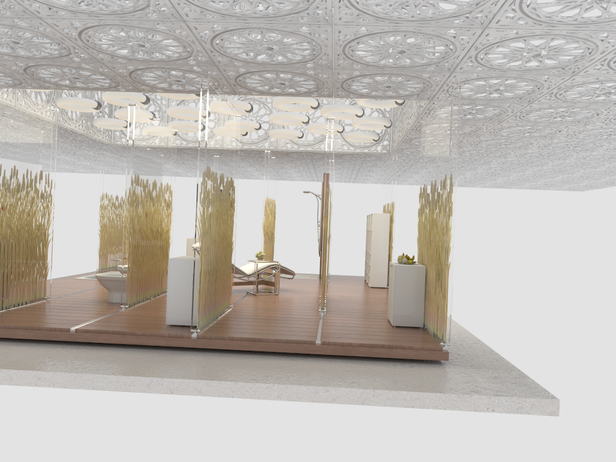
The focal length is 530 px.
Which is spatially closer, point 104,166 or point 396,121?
point 396,121

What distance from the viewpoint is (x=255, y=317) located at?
6.50 m

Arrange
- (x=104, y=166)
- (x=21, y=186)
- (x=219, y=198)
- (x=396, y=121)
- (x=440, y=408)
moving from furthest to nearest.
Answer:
(x=104, y=166)
(x=396, y=121)
(x=21, y=186)
(x=219, y=198)
(x=440, y=408)

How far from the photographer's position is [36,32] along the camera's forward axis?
486 centimetres

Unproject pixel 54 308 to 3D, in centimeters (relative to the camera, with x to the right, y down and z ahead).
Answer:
(-312, 96, 656)

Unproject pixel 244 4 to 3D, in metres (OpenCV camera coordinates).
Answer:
(-0.81, -2.90, 6.84)

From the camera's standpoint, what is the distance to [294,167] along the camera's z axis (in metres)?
14.8

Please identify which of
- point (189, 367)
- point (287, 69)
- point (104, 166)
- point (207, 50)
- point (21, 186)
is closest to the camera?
point (189, 367)

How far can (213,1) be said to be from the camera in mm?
6854

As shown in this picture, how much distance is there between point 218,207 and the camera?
6051 mm

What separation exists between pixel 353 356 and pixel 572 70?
360 centimetres

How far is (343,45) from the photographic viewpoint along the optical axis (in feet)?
15.9

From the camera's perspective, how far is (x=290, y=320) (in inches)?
251

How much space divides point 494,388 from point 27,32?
5.18 metres

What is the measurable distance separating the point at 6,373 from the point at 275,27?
3.67m

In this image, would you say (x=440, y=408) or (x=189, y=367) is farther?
(x=189, y=367)

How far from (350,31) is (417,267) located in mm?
2876

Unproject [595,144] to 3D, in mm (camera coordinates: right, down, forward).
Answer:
(5012, -1517, 9308)

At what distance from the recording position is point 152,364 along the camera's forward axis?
4803mm

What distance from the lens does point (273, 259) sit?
1183 centimetres

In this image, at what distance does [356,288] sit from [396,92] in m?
4.77

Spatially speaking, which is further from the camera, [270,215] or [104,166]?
[104,166]

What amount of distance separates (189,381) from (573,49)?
4.39 meters
